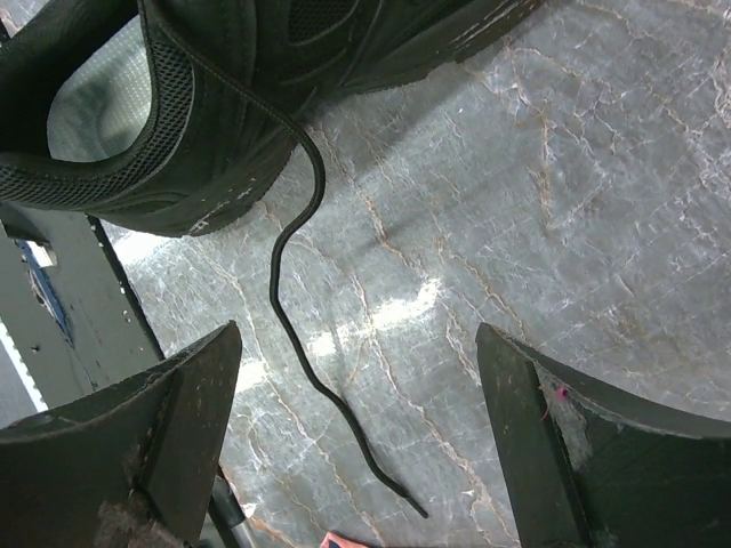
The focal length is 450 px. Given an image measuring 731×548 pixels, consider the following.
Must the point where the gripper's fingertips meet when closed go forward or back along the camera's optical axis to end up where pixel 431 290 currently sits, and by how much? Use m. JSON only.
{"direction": "forward", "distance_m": 0.075}

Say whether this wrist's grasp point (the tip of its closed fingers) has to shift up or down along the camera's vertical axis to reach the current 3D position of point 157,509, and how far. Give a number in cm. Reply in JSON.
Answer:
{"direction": "down", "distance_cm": 2.7}

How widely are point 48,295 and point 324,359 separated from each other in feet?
0.668

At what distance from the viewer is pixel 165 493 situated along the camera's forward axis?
93 millimetres

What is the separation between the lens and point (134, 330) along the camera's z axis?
0.948 feet

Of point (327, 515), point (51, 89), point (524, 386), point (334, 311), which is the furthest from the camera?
point (327, 515)

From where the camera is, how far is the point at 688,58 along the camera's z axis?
0.572 ft

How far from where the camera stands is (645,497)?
62 mm

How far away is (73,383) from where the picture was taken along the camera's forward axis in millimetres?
310

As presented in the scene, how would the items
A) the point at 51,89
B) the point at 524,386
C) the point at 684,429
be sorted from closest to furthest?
the point at 684,429, the point at 524,386, the point at 51,89

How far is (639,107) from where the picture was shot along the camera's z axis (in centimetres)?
18.3

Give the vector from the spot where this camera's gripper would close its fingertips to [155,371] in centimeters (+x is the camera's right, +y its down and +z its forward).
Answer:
(-4.7, 0.2, -4.5)

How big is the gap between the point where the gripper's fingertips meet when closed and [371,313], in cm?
8.7

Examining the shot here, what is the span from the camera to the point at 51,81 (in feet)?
0.587

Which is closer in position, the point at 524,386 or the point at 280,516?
the point at 524,386

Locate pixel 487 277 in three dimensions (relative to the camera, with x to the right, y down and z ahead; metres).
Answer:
(0.059, 0.001, 0.215)

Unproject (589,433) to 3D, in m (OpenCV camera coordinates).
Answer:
(0.039, 0.027, 0.077)

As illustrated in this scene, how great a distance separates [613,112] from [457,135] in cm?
6.5

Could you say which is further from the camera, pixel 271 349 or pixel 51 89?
pixel 271 349

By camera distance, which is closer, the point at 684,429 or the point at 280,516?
the point at 684,429

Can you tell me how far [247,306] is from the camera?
0.259m

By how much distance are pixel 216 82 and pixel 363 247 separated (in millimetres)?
111

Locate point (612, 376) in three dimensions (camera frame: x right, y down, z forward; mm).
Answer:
(116, 47, 205)

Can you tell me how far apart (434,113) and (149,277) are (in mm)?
197

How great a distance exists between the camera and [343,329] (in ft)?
0.798

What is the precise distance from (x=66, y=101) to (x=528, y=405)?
0.220m

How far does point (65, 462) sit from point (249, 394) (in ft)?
0.706
